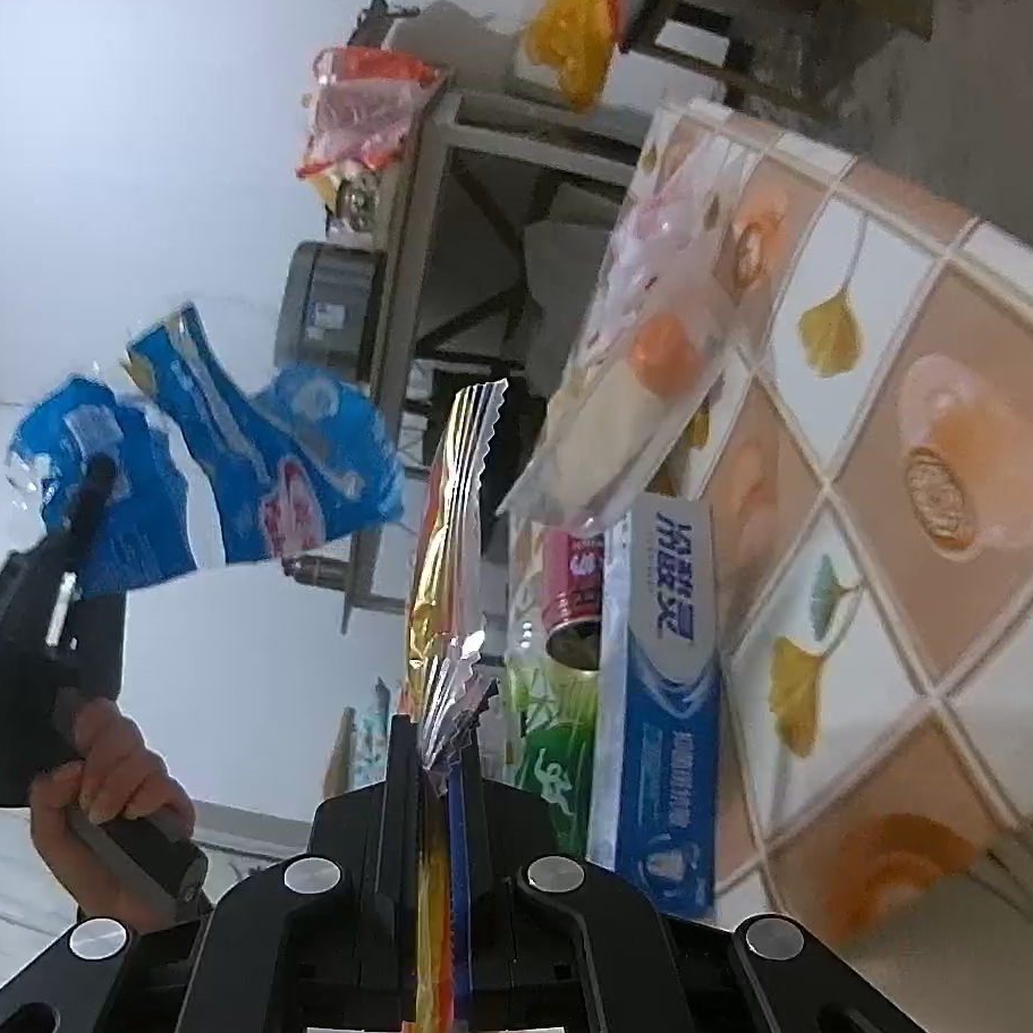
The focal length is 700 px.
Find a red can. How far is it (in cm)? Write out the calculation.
Location: (570, 557)
Edges: (573, 535), (573, 667)
Apparent size = 667 - 535 = 132 px
Actual size: about 7.4 cm
Distance from the camera = focal length * actual size / apparent size = 700 * 7.4 / 132 = 39.2 cm
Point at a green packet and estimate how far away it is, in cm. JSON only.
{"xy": [551, 705], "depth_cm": 40.9}
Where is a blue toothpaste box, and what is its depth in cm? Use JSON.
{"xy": [659, 649], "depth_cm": 30.1}
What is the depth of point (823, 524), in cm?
22.4
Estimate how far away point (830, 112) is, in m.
0.909
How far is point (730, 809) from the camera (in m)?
0.258
